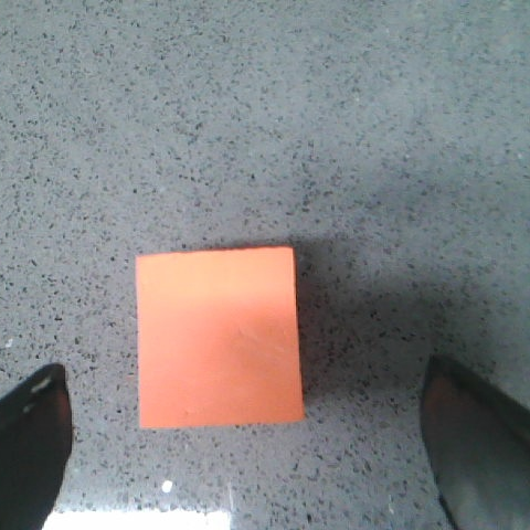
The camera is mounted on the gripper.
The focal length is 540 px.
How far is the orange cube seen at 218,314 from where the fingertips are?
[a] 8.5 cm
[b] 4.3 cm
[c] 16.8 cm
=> [a]
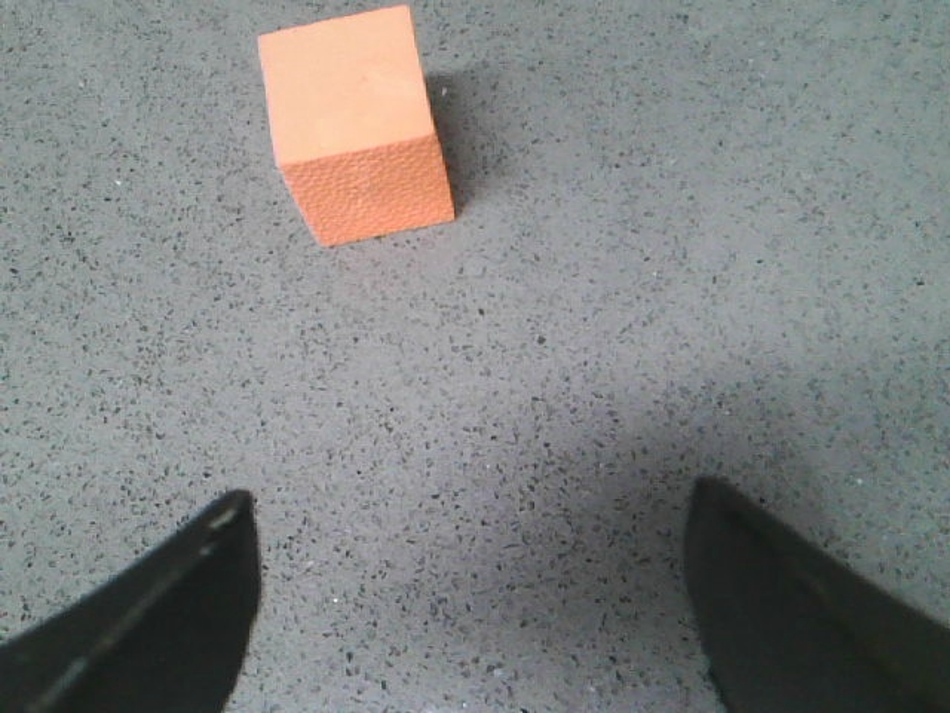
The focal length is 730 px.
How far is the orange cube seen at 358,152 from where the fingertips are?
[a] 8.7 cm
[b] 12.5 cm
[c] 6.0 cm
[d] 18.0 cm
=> [d]
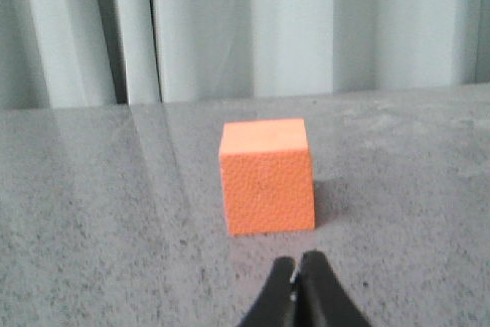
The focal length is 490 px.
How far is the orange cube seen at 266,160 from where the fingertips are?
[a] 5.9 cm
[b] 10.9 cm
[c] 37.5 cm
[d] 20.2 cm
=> [d]
